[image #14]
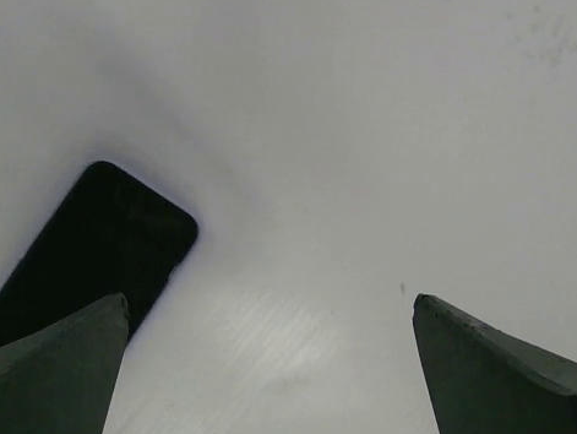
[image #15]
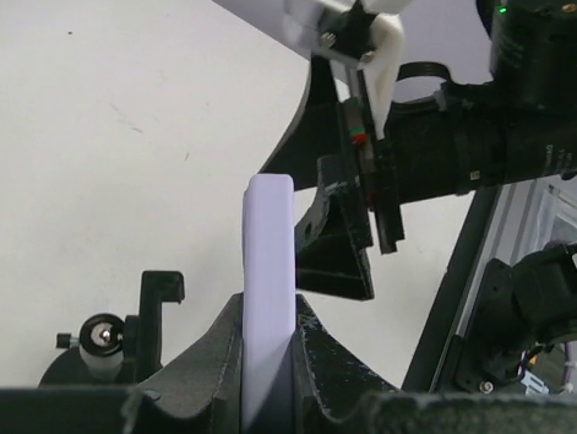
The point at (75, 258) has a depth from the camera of 19 inches.
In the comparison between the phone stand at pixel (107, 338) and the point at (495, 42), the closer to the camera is the point at (495, 42).
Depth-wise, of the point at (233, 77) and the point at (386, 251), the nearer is the point at (386, 251).
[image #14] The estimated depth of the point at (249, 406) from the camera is 11 inches.
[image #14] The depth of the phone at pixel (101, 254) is 10 inches.
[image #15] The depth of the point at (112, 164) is 21 inches.
